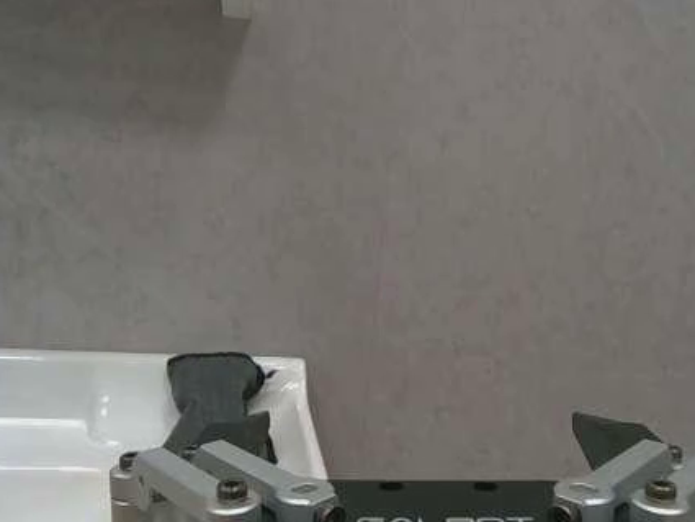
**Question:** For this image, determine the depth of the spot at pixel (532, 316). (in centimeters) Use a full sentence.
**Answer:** The spot at pixel (532, 316) appears at a camera distance of 79.3 centimeters.

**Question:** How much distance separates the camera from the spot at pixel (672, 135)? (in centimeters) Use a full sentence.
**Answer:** Looking through the camera, the spot at pixel (672, 135) is about 78.2 centimeters away.

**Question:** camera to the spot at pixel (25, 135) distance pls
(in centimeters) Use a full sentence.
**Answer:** Measured from the camera, the spot at pixel (25, 135) is 66.1 centimeters away.

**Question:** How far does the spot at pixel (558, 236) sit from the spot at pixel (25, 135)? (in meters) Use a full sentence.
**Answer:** The segment joining the spot at pixel (25, 135) and the spot at pixel (558, 236) has a length of 0.604 meters.

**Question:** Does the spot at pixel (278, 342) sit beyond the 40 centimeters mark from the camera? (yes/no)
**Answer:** yes

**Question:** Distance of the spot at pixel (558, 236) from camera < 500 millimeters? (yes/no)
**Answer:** no

